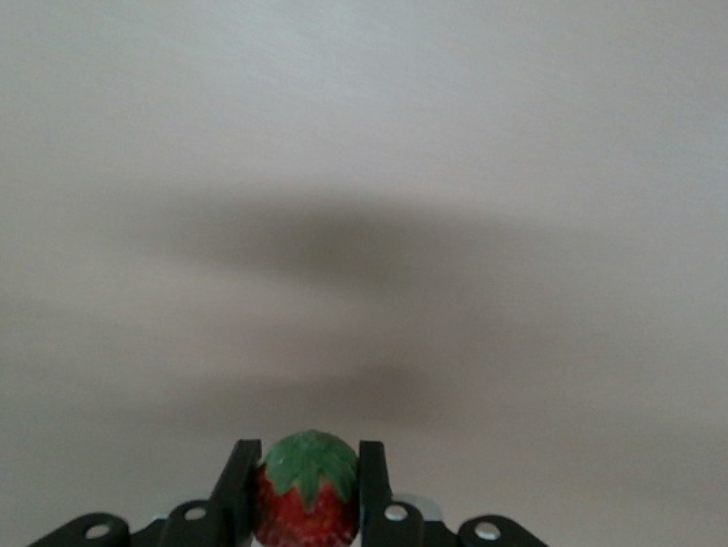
From the small red strawberry at (307, 517) to point (325, 396) it is twelve centimetres.
From point (153, 190) to point (409, 257) it is eleven centimetres.
From point (509, 513) to point (428, 33) it is twenty-three centimetres.
From point (723, 351) to point (618, 4) it is sixteen centimetres.
